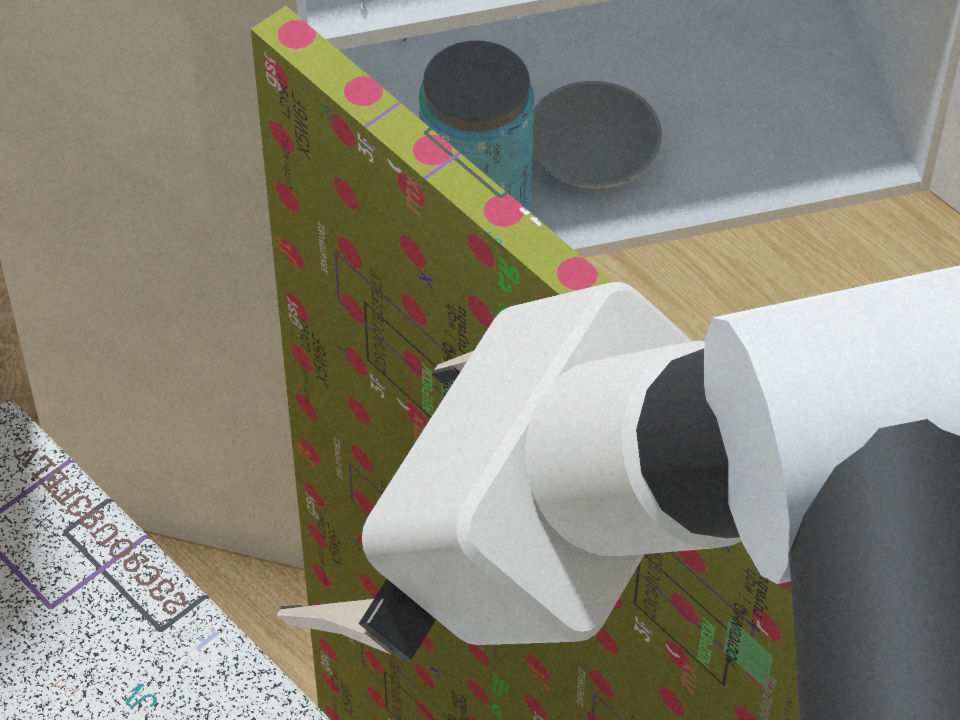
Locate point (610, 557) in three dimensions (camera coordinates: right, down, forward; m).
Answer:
(0.037, 0.055, 0.750)

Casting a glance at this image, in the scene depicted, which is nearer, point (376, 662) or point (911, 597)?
point (911, 597)

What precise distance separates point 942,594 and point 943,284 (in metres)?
0.087

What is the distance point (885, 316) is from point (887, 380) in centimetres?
1.8

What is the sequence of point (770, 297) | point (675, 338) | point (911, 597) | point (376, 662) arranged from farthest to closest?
point (770, 297)
point (376, 662)
point (675, 338)
point (911, 597)

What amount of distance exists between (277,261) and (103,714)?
0.948 ft

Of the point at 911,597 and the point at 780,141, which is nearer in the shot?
the point at 911,597

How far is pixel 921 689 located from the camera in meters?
0.567

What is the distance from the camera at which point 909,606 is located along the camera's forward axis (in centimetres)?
58.1

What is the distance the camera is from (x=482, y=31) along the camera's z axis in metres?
2.140

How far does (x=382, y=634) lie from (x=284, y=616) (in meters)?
0.077

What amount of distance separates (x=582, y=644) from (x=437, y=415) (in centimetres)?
50.8

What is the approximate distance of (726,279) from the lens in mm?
2018

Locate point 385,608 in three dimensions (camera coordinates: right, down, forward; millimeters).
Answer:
(-27, 72, 780)

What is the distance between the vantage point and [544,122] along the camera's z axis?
2.066 metres

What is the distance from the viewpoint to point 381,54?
212.6 centimetres

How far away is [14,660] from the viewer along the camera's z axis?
1.097 m

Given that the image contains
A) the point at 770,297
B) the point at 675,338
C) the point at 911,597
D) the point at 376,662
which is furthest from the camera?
the point at 770,297

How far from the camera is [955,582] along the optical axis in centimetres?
58.6

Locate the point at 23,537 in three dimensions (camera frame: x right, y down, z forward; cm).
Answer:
(-19.2, 7.5, 113.0)

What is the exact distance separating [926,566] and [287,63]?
2.018 feet

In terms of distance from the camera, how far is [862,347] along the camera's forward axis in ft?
2.034
